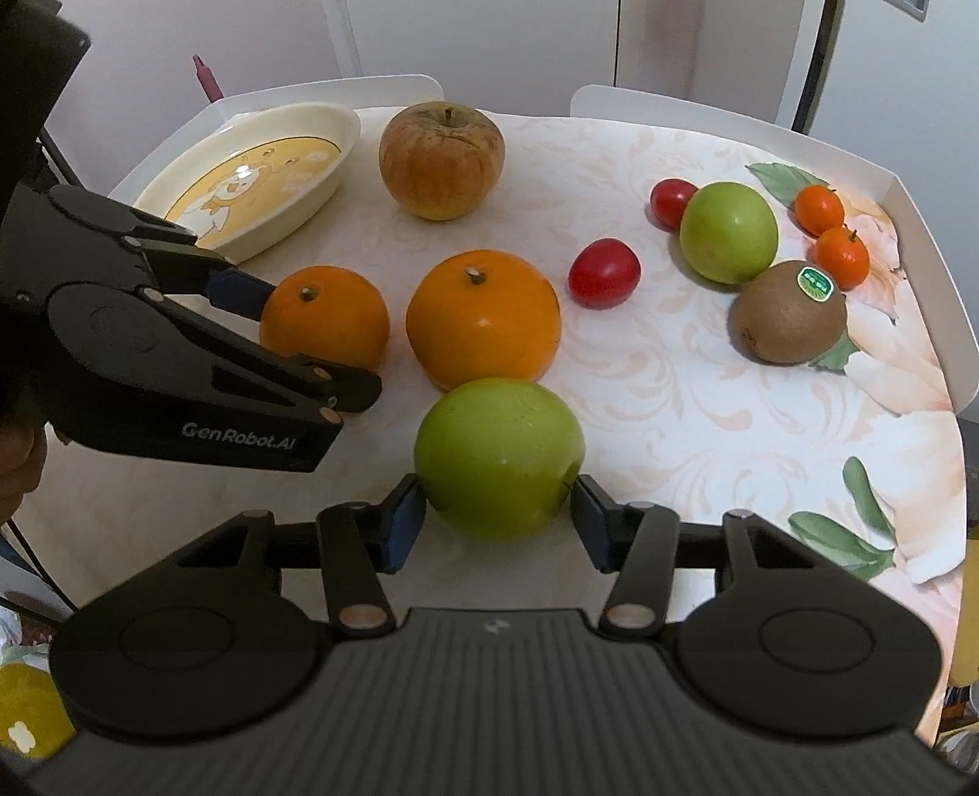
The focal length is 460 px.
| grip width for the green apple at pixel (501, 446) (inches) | 1.8 |
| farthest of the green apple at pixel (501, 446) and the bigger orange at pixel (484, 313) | bigger orange |
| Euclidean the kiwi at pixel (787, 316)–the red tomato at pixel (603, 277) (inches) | 3.4 |
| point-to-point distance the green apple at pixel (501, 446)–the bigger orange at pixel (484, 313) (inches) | 2.2 |
